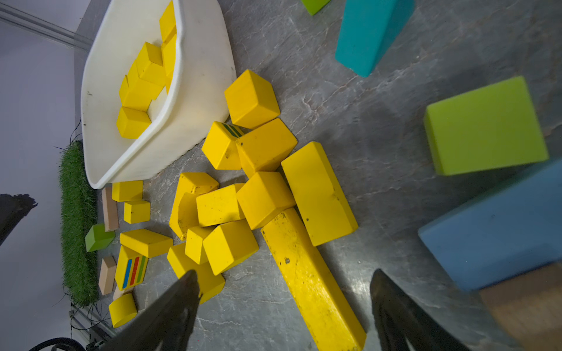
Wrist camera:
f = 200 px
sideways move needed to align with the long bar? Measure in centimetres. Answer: right 1.9
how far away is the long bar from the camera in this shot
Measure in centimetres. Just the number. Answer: 13.3
